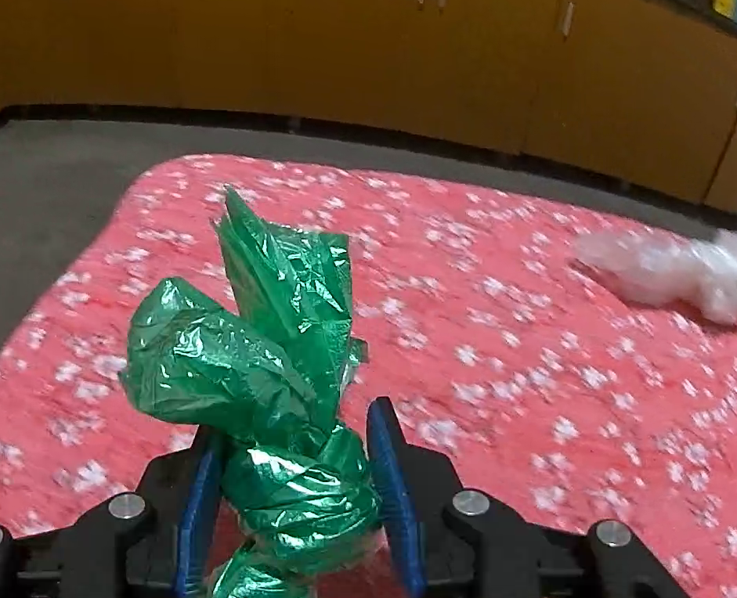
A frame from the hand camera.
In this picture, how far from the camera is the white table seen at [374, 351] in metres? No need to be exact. Not in this picture.
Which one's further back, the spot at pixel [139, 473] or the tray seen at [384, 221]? No tray in this image.
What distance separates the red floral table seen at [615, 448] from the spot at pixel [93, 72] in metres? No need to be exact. 1.7 metres.
